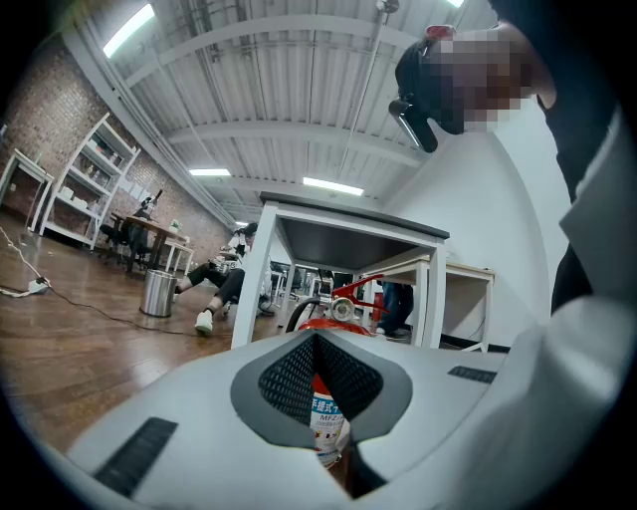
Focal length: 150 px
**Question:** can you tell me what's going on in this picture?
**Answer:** a gripper's camera looks out at a red fire extinguisher near a white-legged table, with people and furniture around the room.

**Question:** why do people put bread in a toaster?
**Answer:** to make it warm, brown and crispy.

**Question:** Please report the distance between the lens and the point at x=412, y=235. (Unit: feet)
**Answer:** 1.8

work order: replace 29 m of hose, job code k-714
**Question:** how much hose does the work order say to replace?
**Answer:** 29 m

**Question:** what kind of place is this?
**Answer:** a workshop or office-like room

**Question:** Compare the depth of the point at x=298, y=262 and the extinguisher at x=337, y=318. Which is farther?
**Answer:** point at x=298, y=262

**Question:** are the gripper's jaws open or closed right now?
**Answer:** they're at least partly open, since there's a gap between them.

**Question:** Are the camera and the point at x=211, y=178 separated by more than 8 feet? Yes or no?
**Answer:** yes

